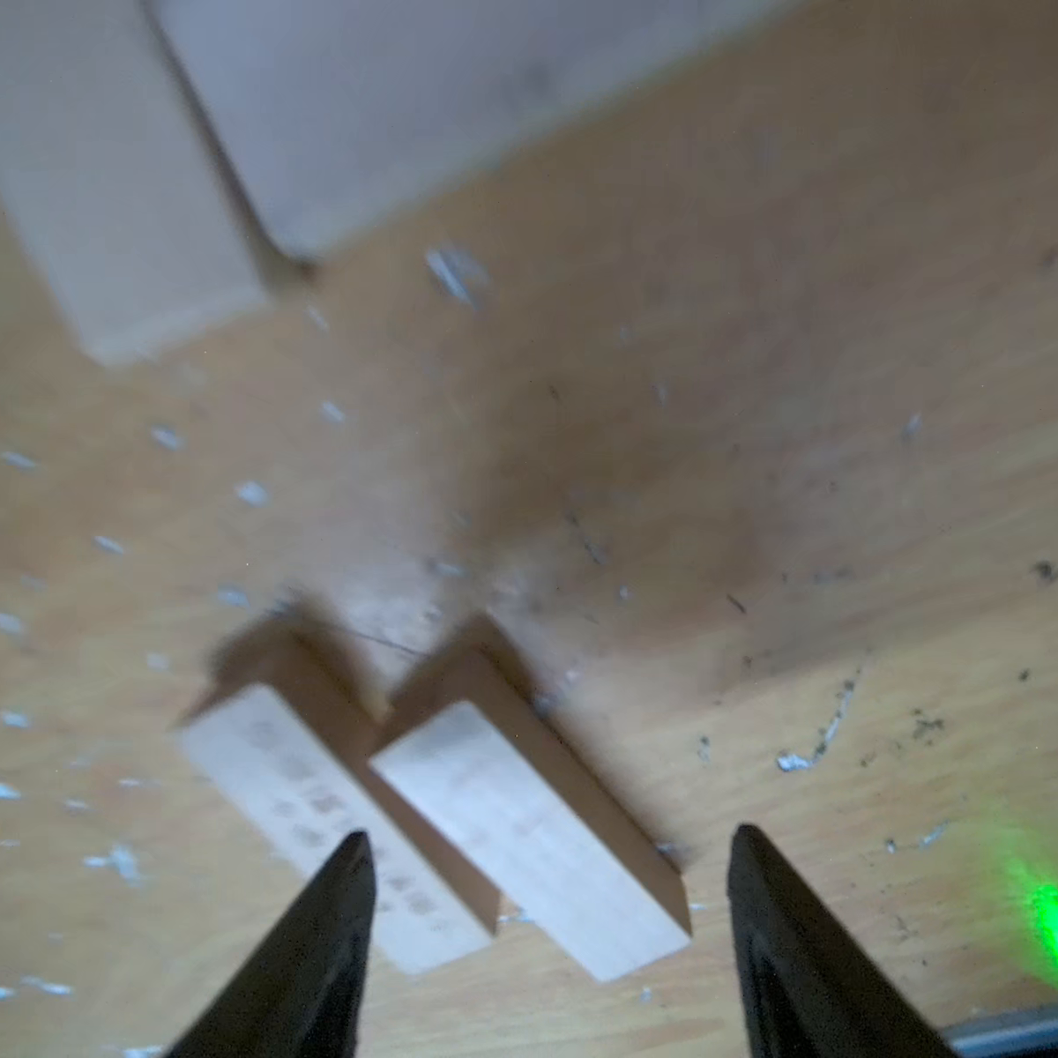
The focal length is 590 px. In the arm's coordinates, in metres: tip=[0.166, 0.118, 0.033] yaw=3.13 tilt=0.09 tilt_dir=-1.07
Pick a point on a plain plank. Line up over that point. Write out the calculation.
Plain plank: pixel (533, 851)
Where the gripper would land: (538, 805)
Error right in the image ~ -0.001 m
Error up in the image ~ -0.011 m
Image right, in the arm's axes = (cos(yaw), sin(yaw)) = (cos(3.13), sin(3.13)) = (-1.000, 0.012)
Image up, in the arm's axes = (-sin(yaw), cos(yaw)) = (-0.012, -1.000)
Move = error right * image right + error up * image up = -0.001 * (-1.000, 0.012) + (-0.011) * (-0.012, -1.000) = (0.001, 0.011) m
Target = tip + move = (0.166, 0.118) + (0.001, 0.011) = (0.167, 0.129) m
Distance to move = sqrt(0.001**2 + 0.011**2) = 0.011 m
Lined up to begin with (within 0.02 m)? 0.011 < 0.02, so yes
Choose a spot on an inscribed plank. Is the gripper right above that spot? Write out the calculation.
Inscribed plank: pixel (303, 808)
Where the gripper would land: (538, 805)
Error right in the image ~ -0.044 m
Error up in the image ~ -0.005 m
Image right, in the arm's axes = (cos(yaw), sin(yaw)) = (cos(3.13), sin(3.13)) = (-1.000, 0.012)
Image up, in the arm's axes = (-sin(yaw), cos(yaw)) = (-0.012, -1.000)
Move = error right * image right + error up * image up = -0.044 * (-1.000, 0.012) + (-0.005) * (-0.012, -1.000) = (0.044, 0.004) m
Target = tip + move = (0.166, 0.118) + (0.044, 0.004) = (0.210, 0.122) m
Distance to move = sqrt(0.044**2 + 0.004**2) = 0.044 m
Lined up (within 0.02 m)? 0.044 >= 0.02, so no
